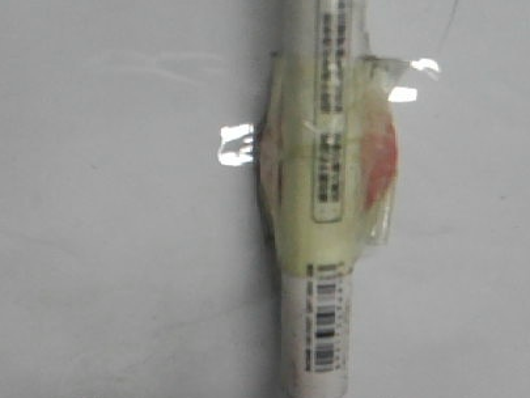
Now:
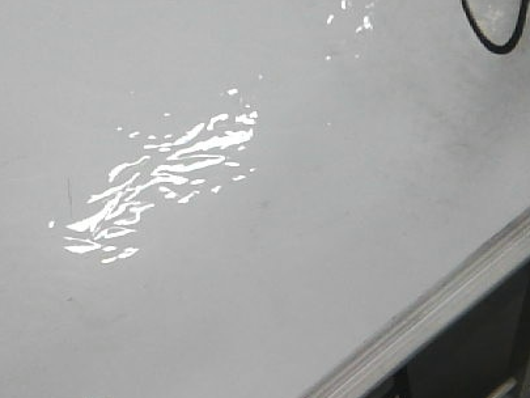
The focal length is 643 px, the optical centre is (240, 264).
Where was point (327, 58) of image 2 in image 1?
out of view
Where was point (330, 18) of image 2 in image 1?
out of view
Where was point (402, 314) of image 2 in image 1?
out of view
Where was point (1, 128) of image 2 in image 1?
out of view
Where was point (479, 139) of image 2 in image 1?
out of view
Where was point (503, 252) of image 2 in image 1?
out of view
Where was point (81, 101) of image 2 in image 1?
out of view
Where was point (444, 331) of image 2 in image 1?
out of view
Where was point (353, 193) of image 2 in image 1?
out of view
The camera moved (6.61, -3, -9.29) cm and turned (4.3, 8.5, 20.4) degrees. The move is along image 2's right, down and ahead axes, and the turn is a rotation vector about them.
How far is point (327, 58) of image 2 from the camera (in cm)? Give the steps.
In image 1: out of view, so can't triangulate
Estimated depth ≈ 27.1 cm
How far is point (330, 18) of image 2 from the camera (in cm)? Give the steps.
In image 1: out of view, so can't triangulate
Estimated depth ≈ 26.9 cm
